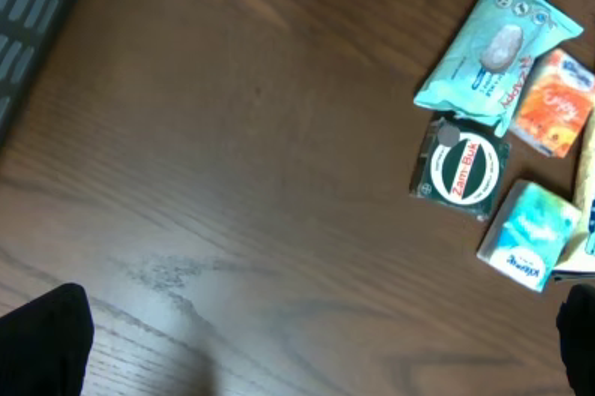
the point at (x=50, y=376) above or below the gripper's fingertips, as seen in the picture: below
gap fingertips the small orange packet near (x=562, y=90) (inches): 13.8
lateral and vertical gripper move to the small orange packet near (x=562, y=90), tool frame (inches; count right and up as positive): [7.5, -2.4]
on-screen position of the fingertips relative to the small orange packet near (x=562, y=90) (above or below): below
